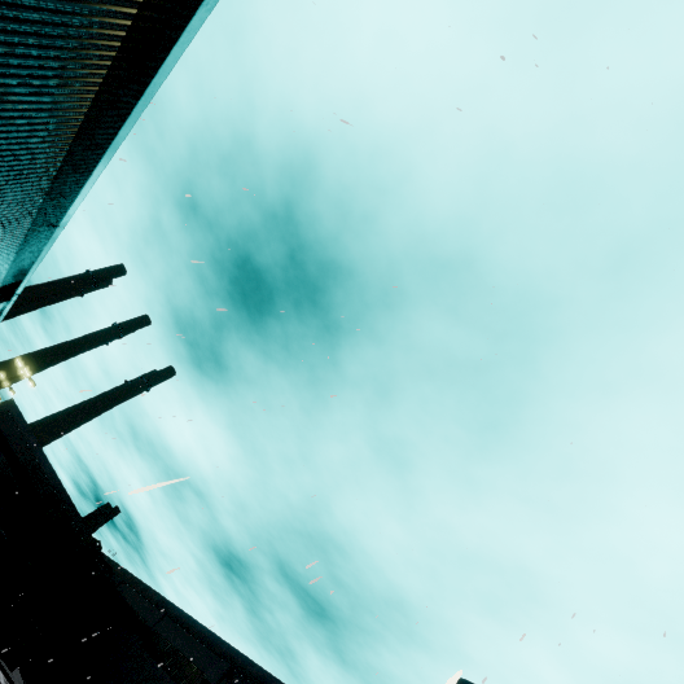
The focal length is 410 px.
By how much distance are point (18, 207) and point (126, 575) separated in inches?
2044

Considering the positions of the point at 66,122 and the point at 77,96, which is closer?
the point at 77,96

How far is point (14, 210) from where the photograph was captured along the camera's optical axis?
3.74 meters

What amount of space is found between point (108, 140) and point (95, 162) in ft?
1.01

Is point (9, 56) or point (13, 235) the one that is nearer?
point (9, 56)

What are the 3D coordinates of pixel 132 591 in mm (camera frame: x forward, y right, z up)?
(40364, -21447, -25425)

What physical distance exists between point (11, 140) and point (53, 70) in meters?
0.77

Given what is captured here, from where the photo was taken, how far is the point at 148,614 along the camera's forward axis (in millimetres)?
36059

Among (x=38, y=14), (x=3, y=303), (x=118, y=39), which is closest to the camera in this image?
(x=38, y=14)

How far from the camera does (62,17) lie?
1948 millimetres

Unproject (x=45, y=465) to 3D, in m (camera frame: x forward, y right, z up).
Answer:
(47.91, -36.00, -15.10)

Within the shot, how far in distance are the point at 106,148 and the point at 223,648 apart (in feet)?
119

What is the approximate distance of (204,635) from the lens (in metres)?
31.0

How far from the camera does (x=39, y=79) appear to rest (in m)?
2.27

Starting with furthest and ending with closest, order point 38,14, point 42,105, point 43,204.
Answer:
point 43,204, point 42,105, point 38,14

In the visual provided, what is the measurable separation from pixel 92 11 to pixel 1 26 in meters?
0.40

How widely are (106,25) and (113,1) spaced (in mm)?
161

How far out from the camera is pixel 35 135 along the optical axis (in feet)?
9.04

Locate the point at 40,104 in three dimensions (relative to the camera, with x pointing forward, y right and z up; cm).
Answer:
(247, -185, 144)

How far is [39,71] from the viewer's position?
2.22 m

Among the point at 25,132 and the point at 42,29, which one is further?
the point at 25,132

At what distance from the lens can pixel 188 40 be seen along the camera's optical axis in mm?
2051

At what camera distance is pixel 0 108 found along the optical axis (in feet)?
7.72
